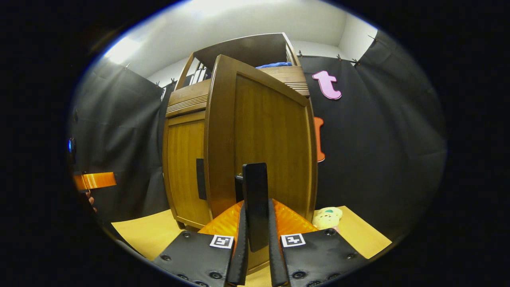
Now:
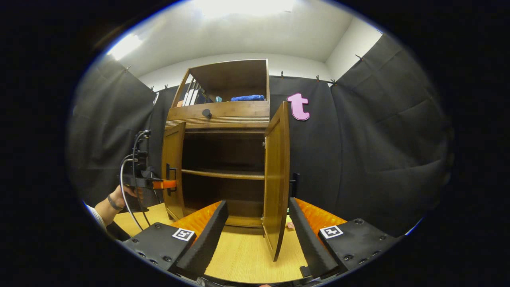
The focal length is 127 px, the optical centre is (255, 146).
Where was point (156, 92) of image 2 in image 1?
[163, 88]
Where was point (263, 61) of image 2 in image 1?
[279, 34]
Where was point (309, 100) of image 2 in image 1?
[337, 78]
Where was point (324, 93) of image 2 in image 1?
[350, 72]
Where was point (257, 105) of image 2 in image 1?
[286, 71]
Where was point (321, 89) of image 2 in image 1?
[346, 68]
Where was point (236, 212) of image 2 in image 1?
hidden
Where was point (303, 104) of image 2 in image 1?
[332, 82]
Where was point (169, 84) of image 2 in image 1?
[176, 77]
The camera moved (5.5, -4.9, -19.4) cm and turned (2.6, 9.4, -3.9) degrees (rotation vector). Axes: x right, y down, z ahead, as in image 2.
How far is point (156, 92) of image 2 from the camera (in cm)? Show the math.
Match in image 1: (163, 88)
Lens distortion: too large to triangulate
Depth: about 109.9 cm
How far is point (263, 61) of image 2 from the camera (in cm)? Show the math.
Match in image 1: (279, 34)
Lens distortion: too large to triangulate
Depth: about 70.3 cm
